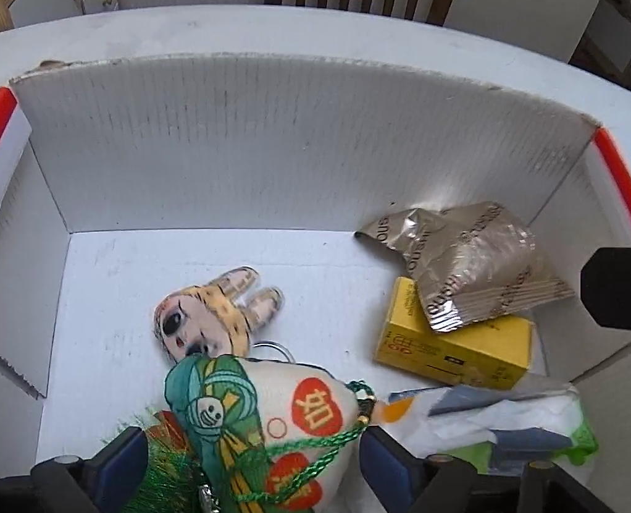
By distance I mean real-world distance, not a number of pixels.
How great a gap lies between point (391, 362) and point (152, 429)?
114 millimetres

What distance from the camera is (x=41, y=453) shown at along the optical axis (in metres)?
0.171

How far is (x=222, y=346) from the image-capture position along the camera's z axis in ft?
0.607

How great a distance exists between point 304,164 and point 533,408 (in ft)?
0.495

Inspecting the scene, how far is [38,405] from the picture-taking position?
0.179 metres

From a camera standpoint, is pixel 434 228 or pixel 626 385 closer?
pixel 626 385

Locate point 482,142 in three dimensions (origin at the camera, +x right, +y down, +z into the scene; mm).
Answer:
(82, -57, 213)

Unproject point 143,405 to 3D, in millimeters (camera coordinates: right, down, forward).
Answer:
(-78, 68, 194)

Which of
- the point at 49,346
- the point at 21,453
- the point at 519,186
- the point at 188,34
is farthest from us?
the point at 188,34

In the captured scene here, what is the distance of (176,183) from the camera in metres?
0.221

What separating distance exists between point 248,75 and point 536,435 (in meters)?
0.183

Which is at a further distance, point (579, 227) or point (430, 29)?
point (430, 29)

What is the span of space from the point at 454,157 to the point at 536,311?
0.105 m

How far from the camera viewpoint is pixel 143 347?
0.688 ft

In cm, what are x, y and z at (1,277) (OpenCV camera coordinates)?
(-12.2, 0.5, 15.2)

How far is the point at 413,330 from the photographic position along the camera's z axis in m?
0.195

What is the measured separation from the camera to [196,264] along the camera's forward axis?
23.8 cm

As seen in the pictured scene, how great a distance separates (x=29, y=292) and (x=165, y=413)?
8.3cm

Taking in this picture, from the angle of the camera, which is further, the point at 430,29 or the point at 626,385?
the point at 430,29

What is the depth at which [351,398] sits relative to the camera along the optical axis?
16.7cm

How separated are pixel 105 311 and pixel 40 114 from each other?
0.342ft

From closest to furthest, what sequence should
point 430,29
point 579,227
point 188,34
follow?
point 579,227 → point 188,34 → point 430,29

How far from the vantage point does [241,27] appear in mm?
381
